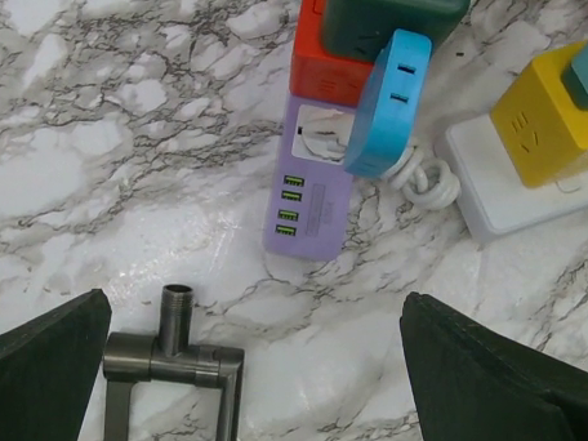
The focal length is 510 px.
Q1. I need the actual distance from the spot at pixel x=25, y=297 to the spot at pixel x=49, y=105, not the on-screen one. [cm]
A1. 12.9 centimeters.

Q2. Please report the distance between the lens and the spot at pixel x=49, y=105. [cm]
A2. 33.6 centimeters.

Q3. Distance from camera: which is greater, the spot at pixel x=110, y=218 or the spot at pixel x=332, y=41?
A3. The spot at pixel x=110, y=218.

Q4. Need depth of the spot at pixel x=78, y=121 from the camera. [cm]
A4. 33.7 centimeters.

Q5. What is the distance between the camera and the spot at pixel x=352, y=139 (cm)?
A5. 24.5 centimeters.

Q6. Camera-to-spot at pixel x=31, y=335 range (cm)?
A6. 10.4 centimeters.

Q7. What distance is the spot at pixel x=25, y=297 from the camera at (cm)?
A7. 32.5 centimeters.

